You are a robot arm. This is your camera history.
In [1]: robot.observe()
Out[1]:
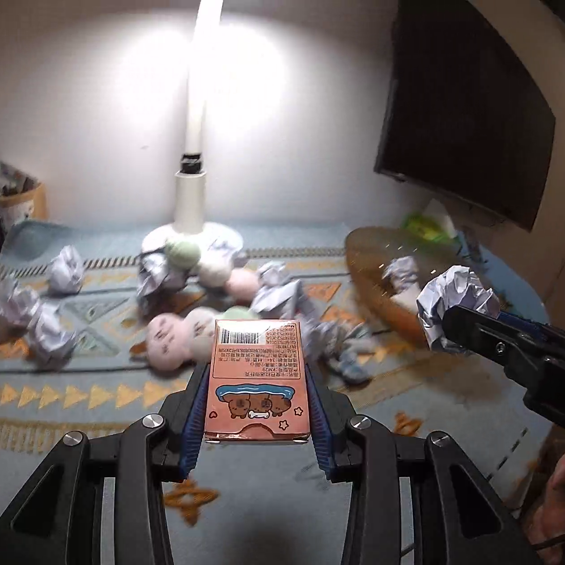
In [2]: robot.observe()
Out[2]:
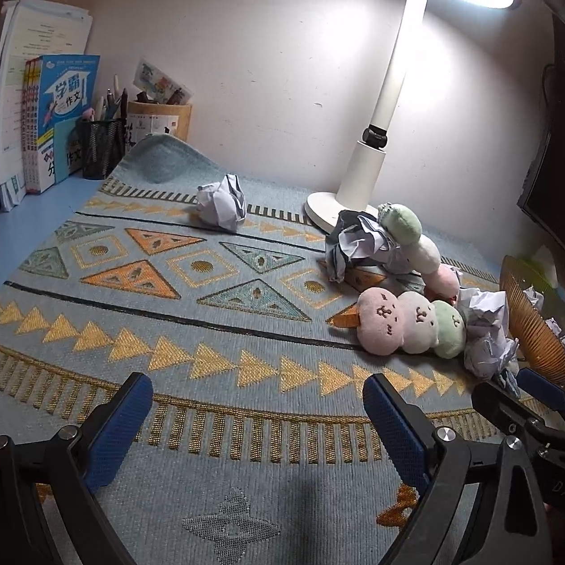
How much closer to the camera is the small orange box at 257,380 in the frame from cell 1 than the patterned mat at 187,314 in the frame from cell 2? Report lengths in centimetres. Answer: 8.2 cm.
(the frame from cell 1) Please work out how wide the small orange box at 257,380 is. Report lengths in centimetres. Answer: 3.8 cm.
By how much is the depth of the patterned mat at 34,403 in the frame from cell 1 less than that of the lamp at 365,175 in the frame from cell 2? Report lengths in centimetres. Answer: 15.5 cm.
